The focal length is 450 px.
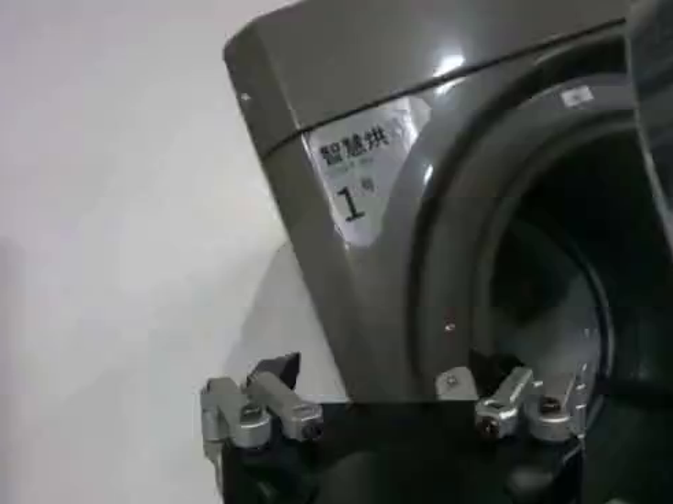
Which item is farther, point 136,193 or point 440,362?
point 136,193

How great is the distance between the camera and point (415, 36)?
457 mm

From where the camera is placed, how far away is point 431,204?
415 mm

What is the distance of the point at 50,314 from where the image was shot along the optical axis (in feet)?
3.577

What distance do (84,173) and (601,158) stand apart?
1.148 meters

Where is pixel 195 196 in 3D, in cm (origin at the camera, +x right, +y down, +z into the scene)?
(-35.1, -13.8, 116.1)

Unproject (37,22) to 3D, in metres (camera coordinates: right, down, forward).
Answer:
(-0.780, -0.601, 1.245)

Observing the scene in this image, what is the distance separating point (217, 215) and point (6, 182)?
51.1 centimetres

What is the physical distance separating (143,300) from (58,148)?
0.447 meters

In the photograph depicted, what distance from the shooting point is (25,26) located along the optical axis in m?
1.241

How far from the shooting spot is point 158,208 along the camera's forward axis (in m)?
1.152

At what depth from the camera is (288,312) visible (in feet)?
3.643

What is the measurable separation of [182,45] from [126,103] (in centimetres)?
21.7

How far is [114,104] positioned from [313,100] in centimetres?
96.8

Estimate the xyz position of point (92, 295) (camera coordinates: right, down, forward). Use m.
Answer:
(-0.573, 0.102, 1.103)

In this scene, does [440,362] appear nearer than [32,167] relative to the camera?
Yes

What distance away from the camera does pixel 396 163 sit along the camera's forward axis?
0.425m

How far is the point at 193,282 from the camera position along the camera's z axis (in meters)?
1.117

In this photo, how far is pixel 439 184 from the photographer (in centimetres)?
41.8

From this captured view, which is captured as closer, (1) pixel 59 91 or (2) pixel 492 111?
(2) pixel 492 111

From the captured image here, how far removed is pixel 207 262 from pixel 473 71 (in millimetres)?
841
